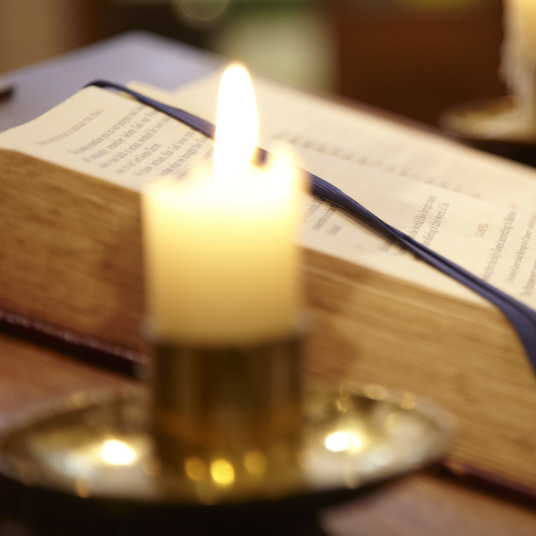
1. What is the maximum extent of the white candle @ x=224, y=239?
0.08m.
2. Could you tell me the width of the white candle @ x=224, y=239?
0.05m.
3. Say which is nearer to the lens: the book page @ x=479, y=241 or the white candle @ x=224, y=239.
The white candle.
